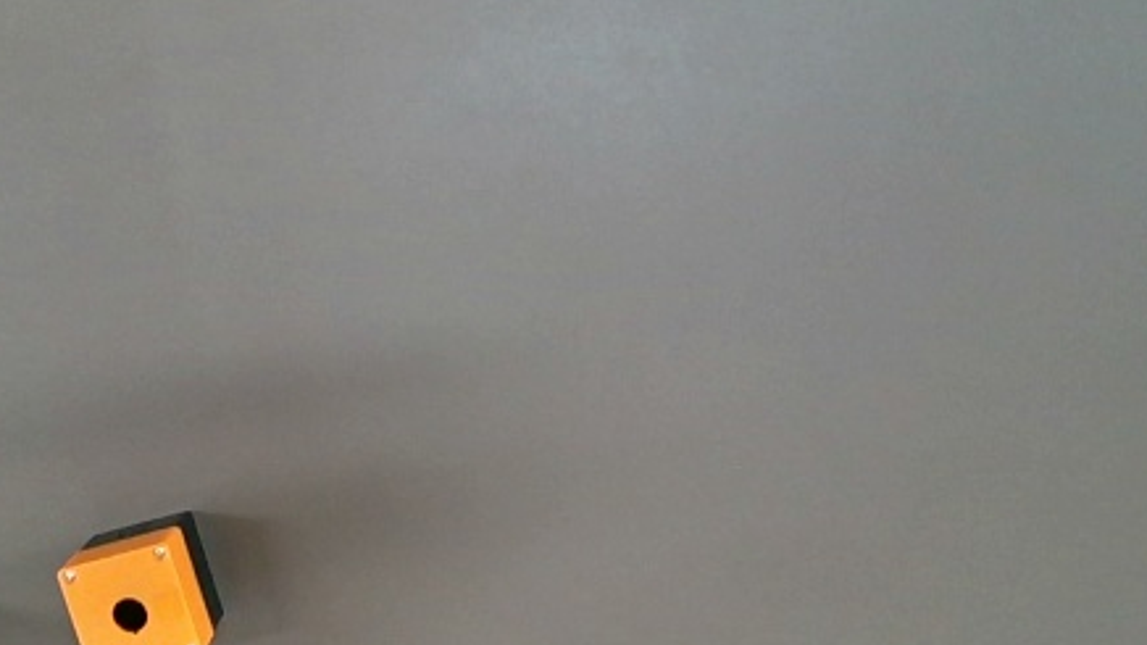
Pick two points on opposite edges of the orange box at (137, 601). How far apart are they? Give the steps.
Real span ~ 8.7 cm
Endpoints: (73, 621), (211, 579)
Span in the image = sqrt((211 - 73)**2 + (621 - 579)**2) = 144 px
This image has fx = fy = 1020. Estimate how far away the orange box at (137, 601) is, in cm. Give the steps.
Depth = focal length * real span / span in the image = 1020 * 8.7 / 144 = 61.6 cm
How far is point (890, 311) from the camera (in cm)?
65.4
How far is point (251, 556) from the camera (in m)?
0.683
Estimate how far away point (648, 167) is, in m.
0.644
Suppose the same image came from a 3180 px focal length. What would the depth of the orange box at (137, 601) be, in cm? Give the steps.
Depth = focal length * real span / span in the image = 3180 * 8.7 / 144 = 192.1 cm
